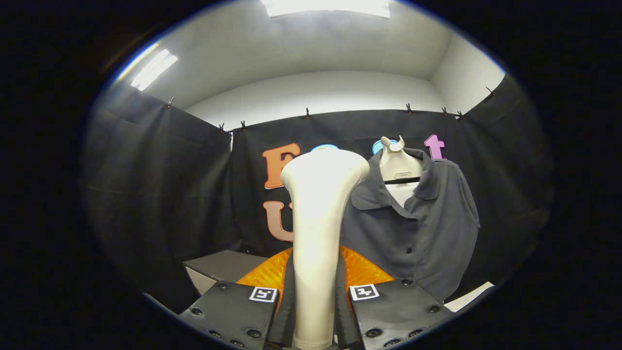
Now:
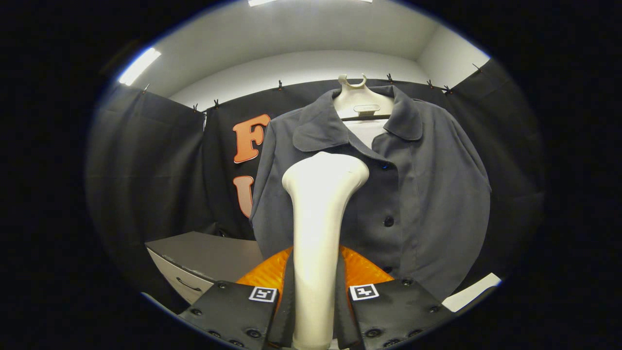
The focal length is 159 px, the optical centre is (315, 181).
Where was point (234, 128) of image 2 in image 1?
[264, 154]
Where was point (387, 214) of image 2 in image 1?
[408, 246]
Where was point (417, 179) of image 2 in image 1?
[429, 225]
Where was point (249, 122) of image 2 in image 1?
[279, 150]
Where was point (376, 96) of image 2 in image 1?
[409, 158]
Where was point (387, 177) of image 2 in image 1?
[410, 225]
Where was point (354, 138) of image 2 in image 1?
[394, 201]
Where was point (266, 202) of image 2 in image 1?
hidden
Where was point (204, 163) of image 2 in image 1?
[232, 184]
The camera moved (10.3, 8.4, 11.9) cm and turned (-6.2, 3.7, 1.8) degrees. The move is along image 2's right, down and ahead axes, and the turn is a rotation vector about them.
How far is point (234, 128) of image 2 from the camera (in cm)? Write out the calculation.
Match in image 1: (264, 154)
Lens distortion: too large to triangulate
Depth ≈ 96.7 cm
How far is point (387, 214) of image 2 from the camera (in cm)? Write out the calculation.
Match in image 1: (408, 246)
Lens distortion: too large to triangulate
Depth ≈ 21.1 cm
